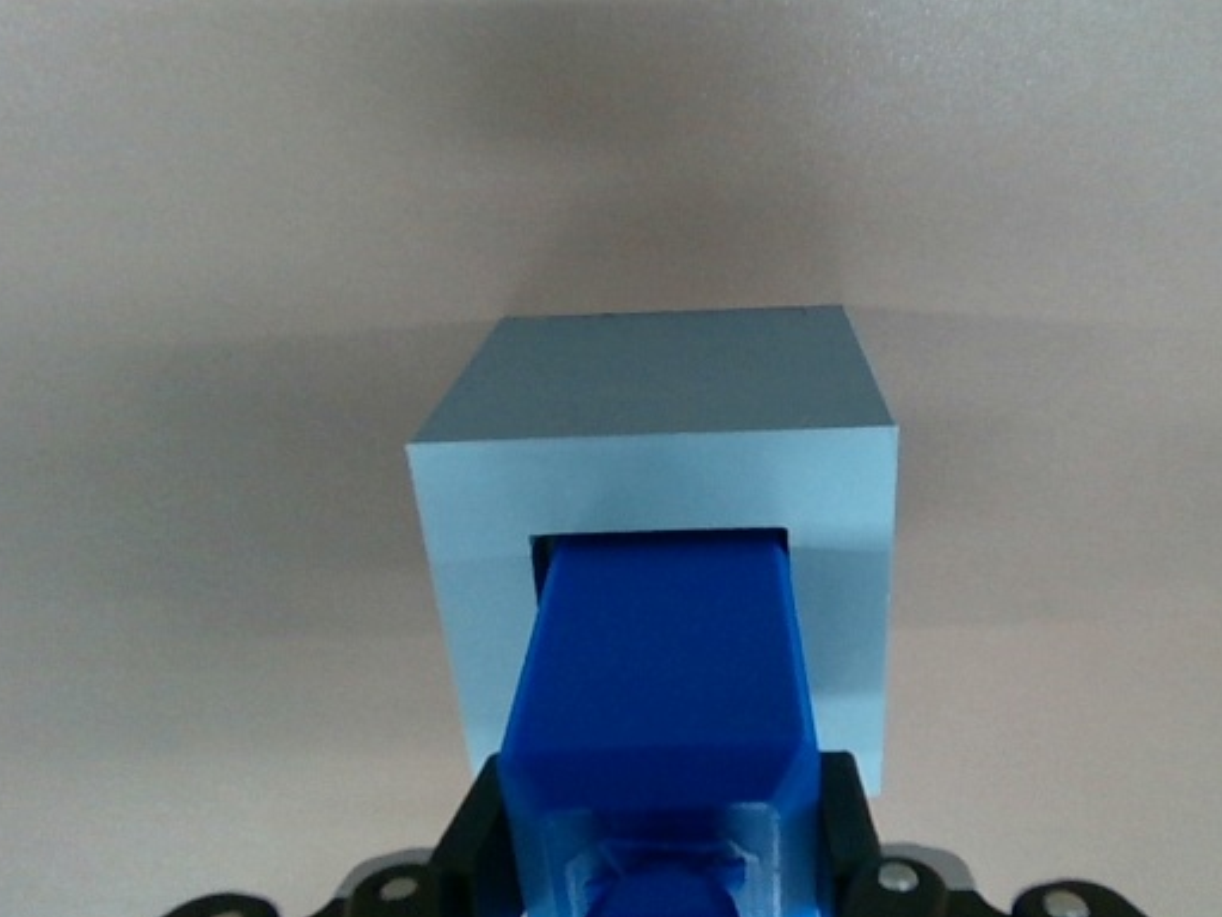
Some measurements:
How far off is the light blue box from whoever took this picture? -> 17.4 cm
